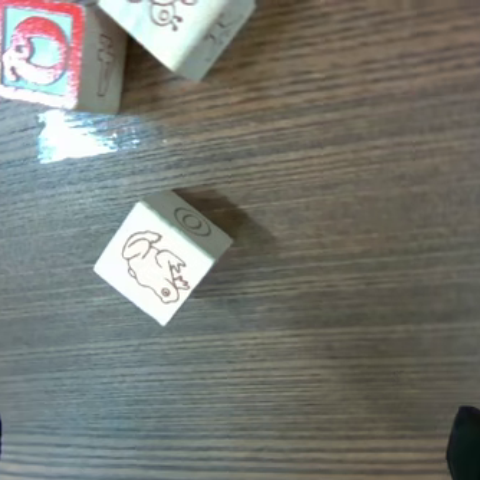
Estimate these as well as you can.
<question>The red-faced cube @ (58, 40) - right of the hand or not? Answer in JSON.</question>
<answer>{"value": false}</answer>
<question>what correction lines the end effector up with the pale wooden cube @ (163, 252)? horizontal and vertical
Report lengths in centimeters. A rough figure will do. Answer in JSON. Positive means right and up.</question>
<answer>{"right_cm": -2, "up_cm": 1}</answer>
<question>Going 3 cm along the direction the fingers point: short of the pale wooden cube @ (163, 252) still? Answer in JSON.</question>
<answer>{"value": true}</answer>
